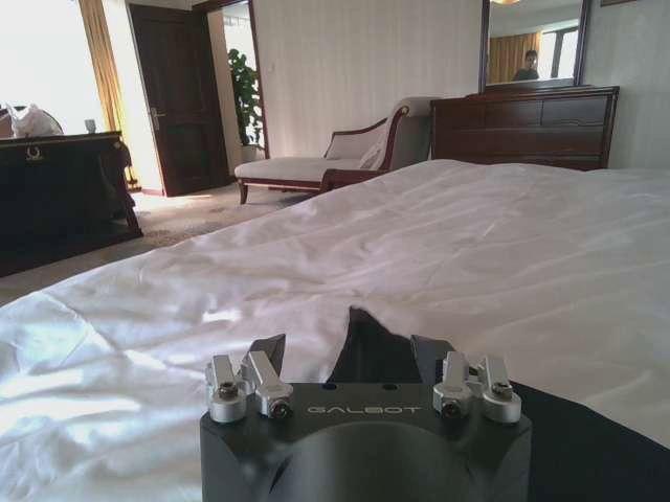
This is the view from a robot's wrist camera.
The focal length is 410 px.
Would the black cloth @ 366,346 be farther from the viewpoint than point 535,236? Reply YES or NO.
NO
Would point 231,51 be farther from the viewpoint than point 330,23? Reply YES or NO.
YES
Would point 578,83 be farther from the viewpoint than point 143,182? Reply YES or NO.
NO
